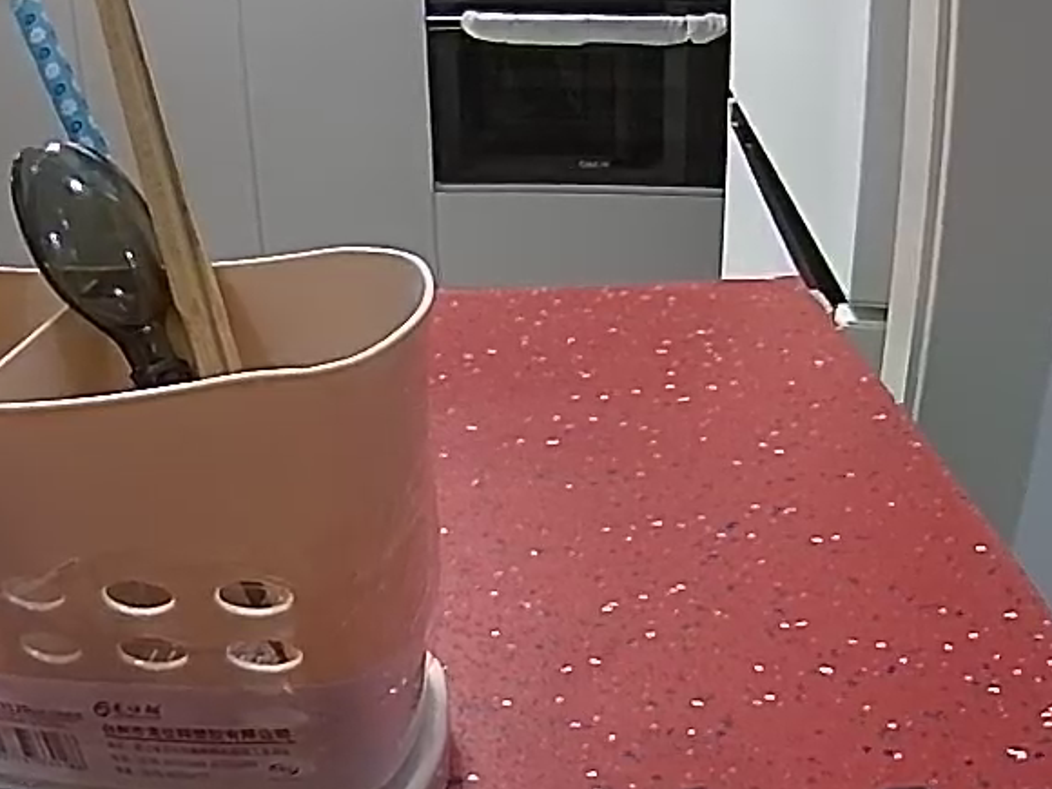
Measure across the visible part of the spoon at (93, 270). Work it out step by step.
True size ≈ 2.7 cm
Endpoints: (51, 286), (157, 247)
Size in the image = √((157 − 51)² + (286 − 247)²) = 113 px
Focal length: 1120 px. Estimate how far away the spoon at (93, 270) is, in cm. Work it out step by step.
Depth = focal length × true size / size in the image = 1120 × 2.7 / 113 = 26.8 cm
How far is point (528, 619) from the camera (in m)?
0.356
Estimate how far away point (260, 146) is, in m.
2.045
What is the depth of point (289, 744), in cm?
24.4
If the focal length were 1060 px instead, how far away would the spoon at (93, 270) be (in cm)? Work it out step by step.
Depth = focal length × true size / size in the image = 1060 × 2.7 / 113 = 25.3 cm
